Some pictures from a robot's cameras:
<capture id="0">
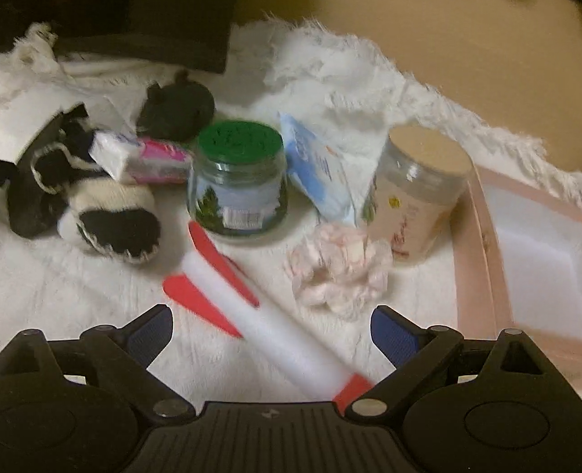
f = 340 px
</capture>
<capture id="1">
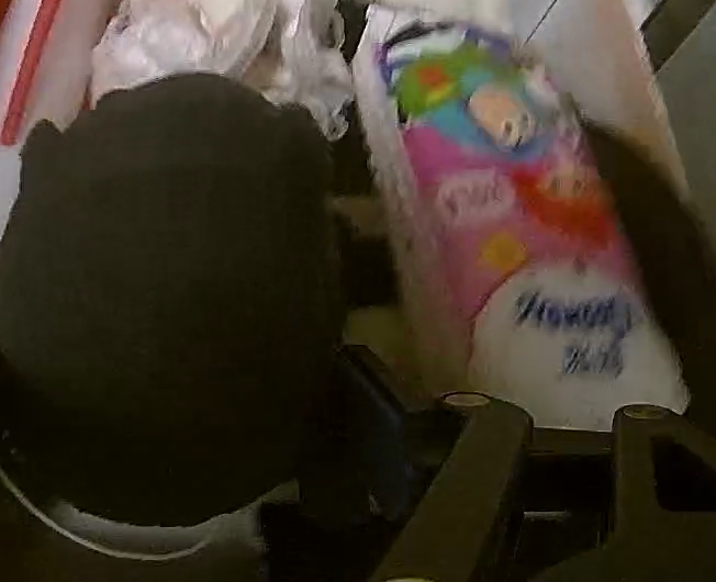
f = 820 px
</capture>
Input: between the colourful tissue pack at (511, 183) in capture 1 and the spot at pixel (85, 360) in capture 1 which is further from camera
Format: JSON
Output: {"answer": "colourful tissue pack at (511, 183) in capture 1"}
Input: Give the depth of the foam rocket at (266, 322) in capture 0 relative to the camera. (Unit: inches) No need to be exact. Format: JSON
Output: {"answer_in": 8}
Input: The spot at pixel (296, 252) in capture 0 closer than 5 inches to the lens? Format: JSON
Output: {"answer": false}
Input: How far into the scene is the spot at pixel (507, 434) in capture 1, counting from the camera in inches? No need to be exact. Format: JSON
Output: {"answer_in": 4}
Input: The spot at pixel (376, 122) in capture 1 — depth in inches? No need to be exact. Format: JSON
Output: {"answer_in": 7}
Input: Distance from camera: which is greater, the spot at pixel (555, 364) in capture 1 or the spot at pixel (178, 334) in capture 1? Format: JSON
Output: {"answer": "spot at pixel (555, 364) in capture 1"}
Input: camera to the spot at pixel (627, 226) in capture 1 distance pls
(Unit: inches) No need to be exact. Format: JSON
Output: {"answer_in": 7}
